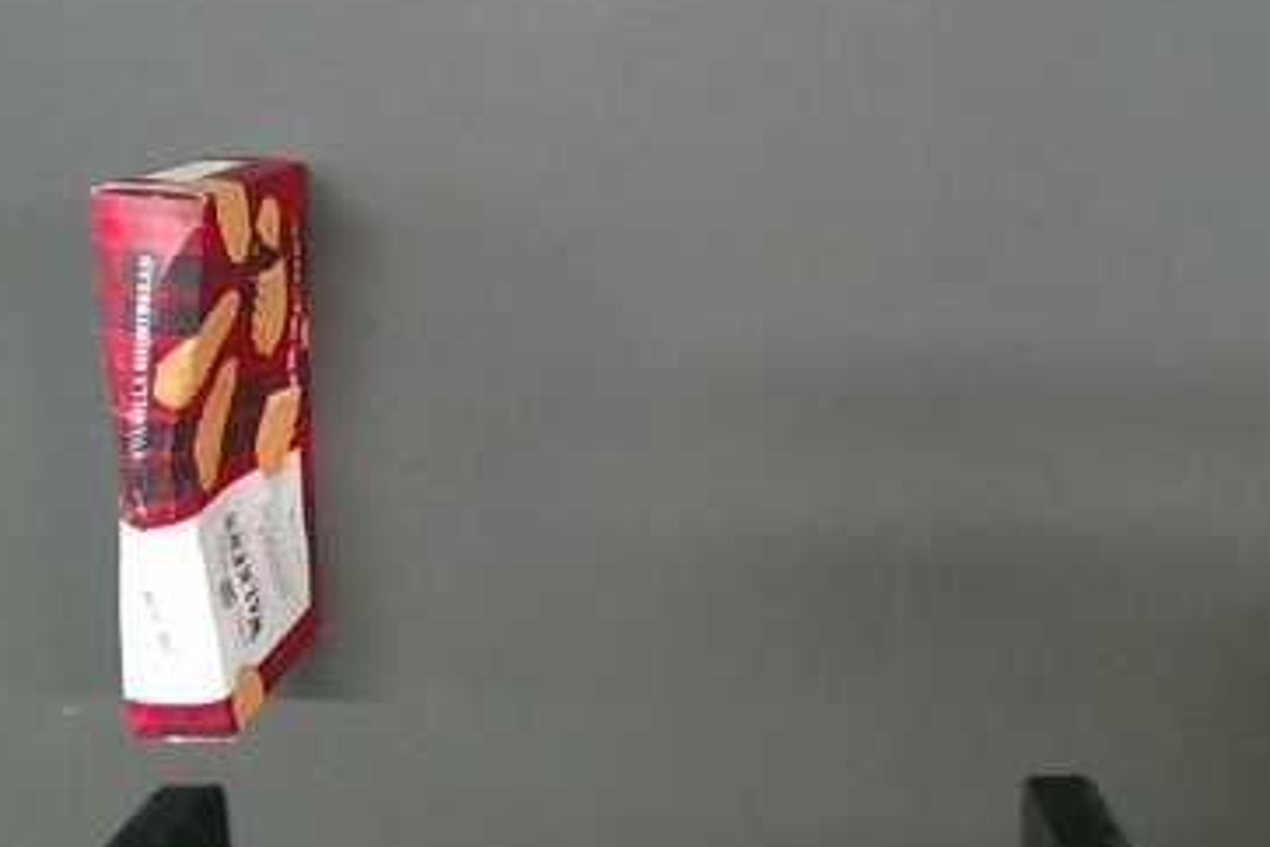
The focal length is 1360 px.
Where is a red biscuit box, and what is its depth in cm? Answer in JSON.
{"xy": [204, 320], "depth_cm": 45.5}
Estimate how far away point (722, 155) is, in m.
0.534
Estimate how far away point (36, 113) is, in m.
0.523
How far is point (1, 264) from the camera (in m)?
0.536
